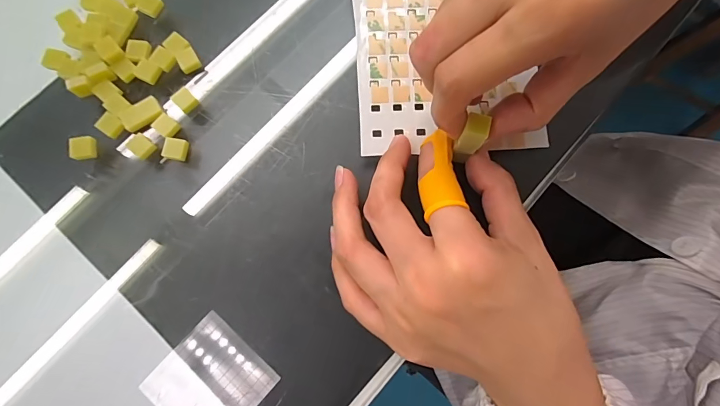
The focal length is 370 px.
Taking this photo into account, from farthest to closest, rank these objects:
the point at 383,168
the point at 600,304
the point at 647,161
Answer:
the point at 647,161 → the point at 600,304 → the point at 383,168

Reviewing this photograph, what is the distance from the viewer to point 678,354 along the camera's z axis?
0.931ft

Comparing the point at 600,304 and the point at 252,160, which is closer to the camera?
the point at 600,304

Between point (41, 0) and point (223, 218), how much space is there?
846 millimetres

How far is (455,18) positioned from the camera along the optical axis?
0.447 feet

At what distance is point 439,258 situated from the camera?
0.483 feet

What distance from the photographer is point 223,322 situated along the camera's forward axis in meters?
2.193

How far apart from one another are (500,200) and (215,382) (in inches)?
97.35

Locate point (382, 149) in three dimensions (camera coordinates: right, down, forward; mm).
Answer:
(12, -29, 202)

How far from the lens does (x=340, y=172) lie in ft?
0.621

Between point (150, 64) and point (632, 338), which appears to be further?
point (632, 338)

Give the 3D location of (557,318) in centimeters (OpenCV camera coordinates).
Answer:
(8.2, 4.8, 15.5)

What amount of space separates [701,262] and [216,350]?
96.15 inches

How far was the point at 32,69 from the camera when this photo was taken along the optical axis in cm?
112.7

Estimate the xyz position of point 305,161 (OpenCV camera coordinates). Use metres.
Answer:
(-0.144, -0.109, 0.991)

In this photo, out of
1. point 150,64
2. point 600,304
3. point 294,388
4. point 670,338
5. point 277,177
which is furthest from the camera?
point 294,388

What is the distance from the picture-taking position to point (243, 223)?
0.938m

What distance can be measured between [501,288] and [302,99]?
83.8 cm

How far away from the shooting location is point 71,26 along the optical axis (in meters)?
0.204

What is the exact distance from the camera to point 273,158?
941 millimetres

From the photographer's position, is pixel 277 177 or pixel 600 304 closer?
pixel 600 304

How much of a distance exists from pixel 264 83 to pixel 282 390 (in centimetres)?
173.9

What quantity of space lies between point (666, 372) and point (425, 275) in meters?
0.270
